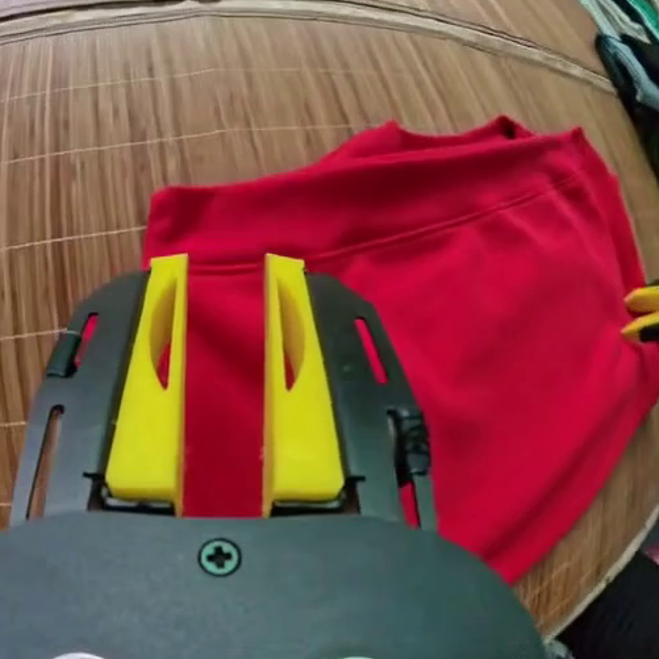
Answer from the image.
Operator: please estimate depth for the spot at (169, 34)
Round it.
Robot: 24 cm
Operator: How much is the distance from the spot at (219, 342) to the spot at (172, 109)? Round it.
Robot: 19 cm
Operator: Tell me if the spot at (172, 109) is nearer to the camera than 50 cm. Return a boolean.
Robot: true
